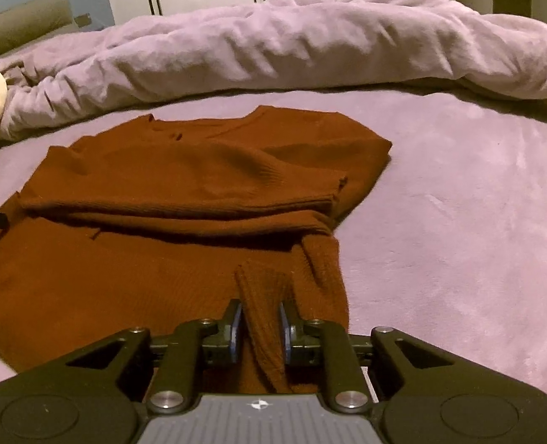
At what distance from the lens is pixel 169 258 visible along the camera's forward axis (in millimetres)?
208

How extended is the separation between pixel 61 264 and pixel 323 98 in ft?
1.284

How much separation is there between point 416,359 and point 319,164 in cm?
21.6

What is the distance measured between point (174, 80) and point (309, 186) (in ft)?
1.267

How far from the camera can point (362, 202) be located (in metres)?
0.242

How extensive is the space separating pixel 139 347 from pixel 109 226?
0.201 meters

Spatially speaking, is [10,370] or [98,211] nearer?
[10,370]

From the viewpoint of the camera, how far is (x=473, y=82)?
1.203ft

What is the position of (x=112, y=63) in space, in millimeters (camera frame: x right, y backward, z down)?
(-309, -493, -313)

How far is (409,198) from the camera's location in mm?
238

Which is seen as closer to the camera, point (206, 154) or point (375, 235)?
point (375, 235)

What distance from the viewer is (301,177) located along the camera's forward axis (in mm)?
256

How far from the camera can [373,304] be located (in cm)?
17.0

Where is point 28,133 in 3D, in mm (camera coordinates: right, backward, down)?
(-599, -572, -227)

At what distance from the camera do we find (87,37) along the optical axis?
2.424ft

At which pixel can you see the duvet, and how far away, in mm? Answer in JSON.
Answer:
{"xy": [298, 44], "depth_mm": 420}

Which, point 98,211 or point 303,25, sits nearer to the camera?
point 98,211

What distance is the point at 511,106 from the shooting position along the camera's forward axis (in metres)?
0.361
